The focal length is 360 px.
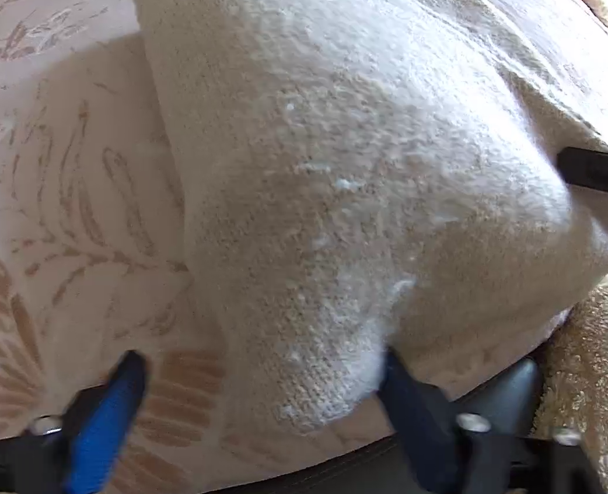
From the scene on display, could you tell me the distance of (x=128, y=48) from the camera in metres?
0.207

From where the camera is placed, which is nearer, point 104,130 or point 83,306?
point 83,306

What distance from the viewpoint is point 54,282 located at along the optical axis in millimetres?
134

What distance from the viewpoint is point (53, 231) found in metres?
0.143

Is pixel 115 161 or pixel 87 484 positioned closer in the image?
pixel 87 484

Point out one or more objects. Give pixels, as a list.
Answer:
- folded cream knit garment [334, 179]

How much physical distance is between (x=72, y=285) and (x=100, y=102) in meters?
0.118

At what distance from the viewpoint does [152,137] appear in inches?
6.88

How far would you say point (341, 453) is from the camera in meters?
0.154

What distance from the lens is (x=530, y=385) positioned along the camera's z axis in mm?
192

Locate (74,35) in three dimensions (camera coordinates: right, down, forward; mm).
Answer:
(-178, -176, 210)

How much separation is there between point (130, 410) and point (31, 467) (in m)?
0.043

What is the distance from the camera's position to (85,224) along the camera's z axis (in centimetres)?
14.8

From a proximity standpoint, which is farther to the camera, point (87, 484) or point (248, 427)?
point (248, 427)

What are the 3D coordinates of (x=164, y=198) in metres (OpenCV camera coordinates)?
(-0.065, -0.023, 0.160)

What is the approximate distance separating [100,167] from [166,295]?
82 mm

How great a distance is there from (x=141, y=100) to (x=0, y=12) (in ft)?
1.000

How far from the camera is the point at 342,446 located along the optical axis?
15.2cm
